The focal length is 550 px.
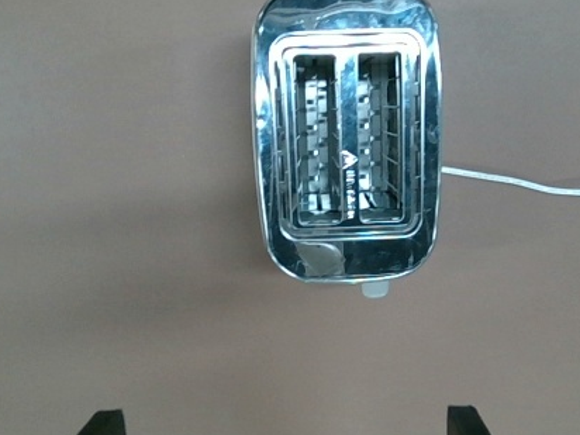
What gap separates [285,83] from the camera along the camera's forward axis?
441mm

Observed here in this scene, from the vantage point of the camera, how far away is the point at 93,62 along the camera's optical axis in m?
0.618

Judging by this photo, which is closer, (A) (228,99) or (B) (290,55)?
(B) (290,55)

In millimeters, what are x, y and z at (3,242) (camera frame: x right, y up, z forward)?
(-339, -30, 664)

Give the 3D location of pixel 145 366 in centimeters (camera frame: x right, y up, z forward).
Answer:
(-18.0, -18.7, 69.1)

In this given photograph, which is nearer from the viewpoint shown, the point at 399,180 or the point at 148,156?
the point at 399,180

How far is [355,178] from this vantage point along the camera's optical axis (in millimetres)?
454

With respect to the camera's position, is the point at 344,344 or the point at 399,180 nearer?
the point at 399,180

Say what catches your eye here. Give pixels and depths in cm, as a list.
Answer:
- toaster (347, 151): 45.0 cm

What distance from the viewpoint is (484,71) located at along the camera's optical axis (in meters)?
0.600

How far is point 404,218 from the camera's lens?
1.508 feet

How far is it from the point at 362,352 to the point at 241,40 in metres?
0.398

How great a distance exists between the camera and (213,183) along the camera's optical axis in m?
0.641

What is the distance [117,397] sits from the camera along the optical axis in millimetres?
701

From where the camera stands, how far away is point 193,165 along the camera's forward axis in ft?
2.091

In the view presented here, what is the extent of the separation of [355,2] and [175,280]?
1.291 feet

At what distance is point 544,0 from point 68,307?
659 millimetres

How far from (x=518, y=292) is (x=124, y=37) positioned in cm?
54.7
